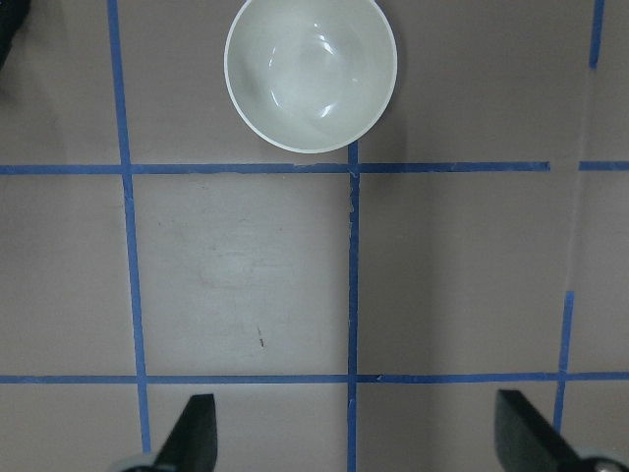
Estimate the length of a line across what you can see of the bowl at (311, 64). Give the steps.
Actual span ~ 15.3 cm
Edge pixels: (225, 76), (395, 76)
Span in pixels = 395 - 225 = 170 px
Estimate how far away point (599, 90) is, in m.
0.462
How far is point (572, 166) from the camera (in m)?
0.483
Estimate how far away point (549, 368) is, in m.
0.545
